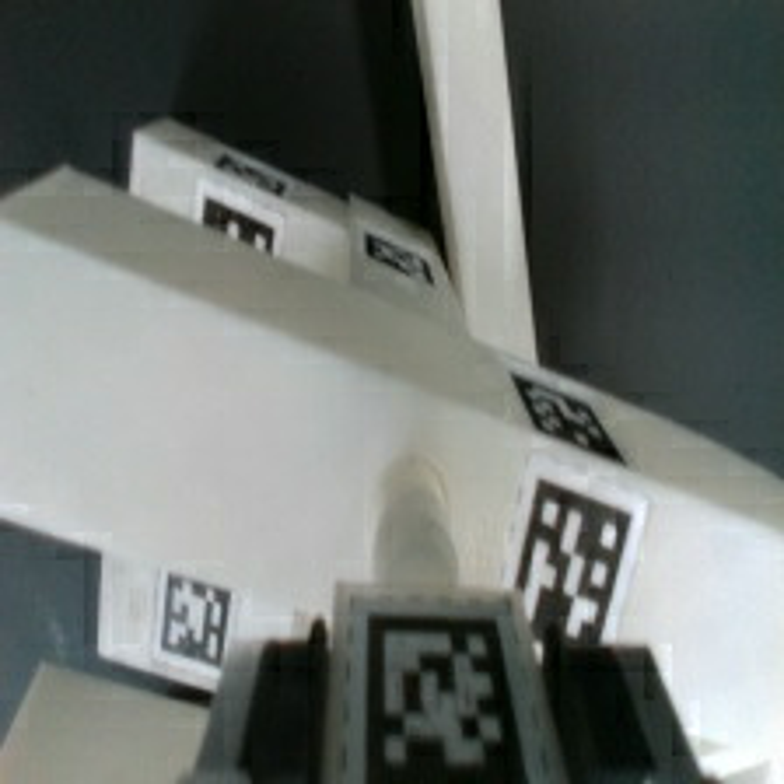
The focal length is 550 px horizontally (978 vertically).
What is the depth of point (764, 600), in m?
0.11
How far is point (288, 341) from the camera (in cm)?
9.3
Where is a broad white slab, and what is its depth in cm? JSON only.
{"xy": [246, 386], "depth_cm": 9.4}
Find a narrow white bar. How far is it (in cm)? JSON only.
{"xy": [474, 159], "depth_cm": 15.9}
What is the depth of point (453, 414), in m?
0.10
